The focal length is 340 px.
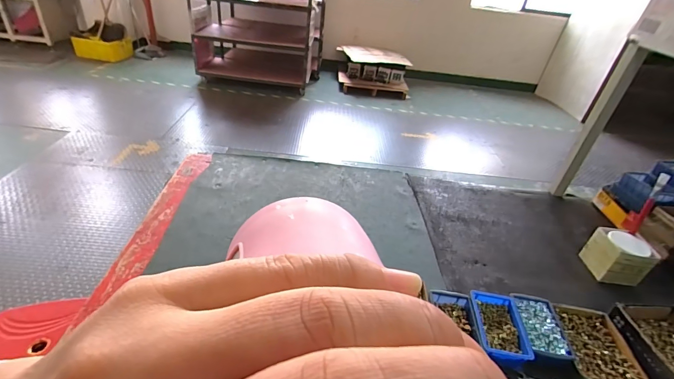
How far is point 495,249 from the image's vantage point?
1020mm

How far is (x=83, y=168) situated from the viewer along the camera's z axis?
2392 millimetres

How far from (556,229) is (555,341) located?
52.2 cm

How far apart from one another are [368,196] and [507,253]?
44.3 centimetres

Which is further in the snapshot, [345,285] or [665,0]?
[665,0]

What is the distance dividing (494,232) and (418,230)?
10.05 inches

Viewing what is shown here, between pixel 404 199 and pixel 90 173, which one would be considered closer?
pixel 404 199

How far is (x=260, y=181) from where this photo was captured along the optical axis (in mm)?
1145

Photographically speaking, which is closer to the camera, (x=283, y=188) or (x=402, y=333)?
(x=402, y=333)

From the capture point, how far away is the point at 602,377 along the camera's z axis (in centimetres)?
70.7

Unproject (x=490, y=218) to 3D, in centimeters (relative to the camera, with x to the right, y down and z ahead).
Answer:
(50.4, 9.4, 114.1)

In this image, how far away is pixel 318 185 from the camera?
1.169 metres

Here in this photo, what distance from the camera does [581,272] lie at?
986 millimetres

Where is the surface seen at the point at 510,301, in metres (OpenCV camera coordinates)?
(0.387, 0.250, 0.777)

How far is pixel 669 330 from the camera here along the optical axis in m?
0.842

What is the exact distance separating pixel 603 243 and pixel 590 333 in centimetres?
28.8

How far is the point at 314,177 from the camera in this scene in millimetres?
1214

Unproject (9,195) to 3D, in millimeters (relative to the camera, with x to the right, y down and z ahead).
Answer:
(-2070, 40, 2131)

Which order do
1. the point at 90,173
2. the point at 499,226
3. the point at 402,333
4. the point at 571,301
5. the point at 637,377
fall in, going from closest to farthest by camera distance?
the point at 402,333 → the point at 637,377 → the point at 571,301 → the point at 499,226 → the point at 90,173

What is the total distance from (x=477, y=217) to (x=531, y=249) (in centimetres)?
17.5

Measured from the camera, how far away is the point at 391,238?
0.987 m

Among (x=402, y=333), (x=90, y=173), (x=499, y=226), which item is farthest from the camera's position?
(x=90, y=173)

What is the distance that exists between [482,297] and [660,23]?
2.779 feet
